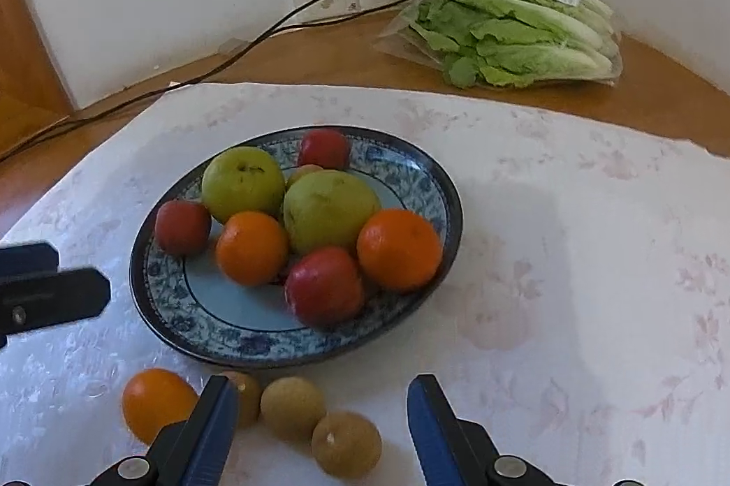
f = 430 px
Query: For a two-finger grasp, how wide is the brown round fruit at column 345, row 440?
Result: It measures about 2.4 cm.
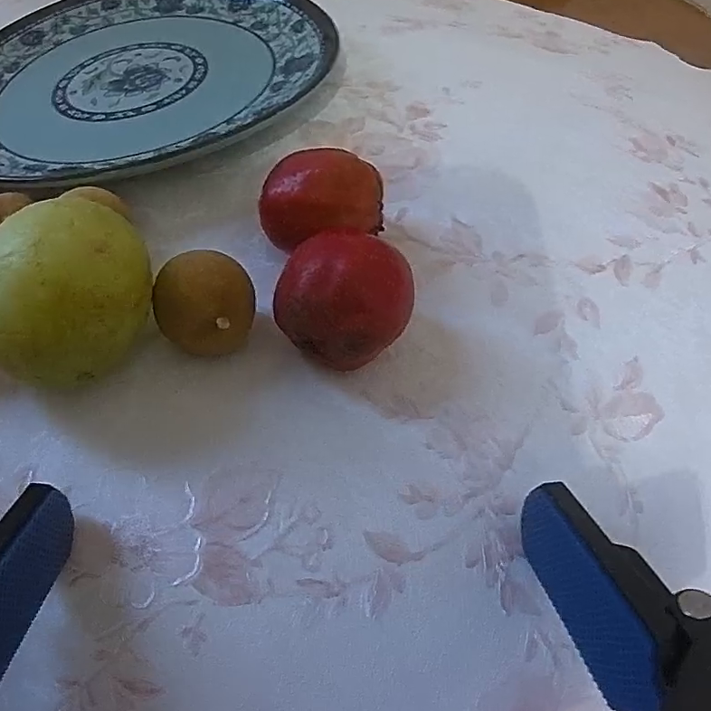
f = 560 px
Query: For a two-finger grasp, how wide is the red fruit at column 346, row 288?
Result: It measures about 2.9 cm.
